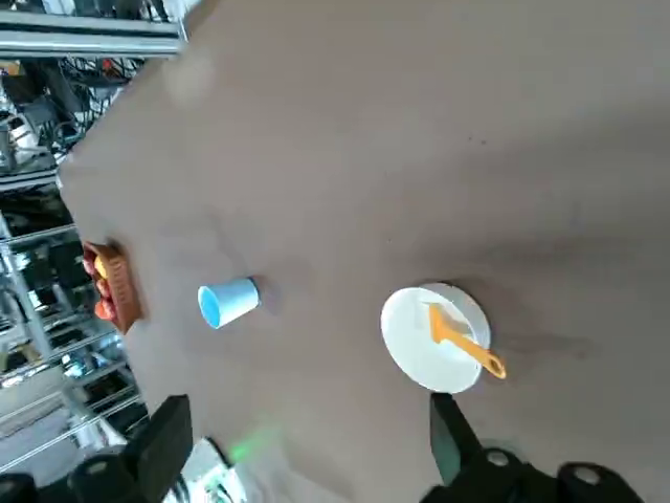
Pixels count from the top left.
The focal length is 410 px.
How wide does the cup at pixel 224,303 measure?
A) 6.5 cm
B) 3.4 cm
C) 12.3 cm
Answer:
A)
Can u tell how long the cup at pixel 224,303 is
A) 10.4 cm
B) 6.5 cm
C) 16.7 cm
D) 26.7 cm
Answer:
A)
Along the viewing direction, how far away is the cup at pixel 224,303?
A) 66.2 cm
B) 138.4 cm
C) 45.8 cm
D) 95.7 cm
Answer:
A)
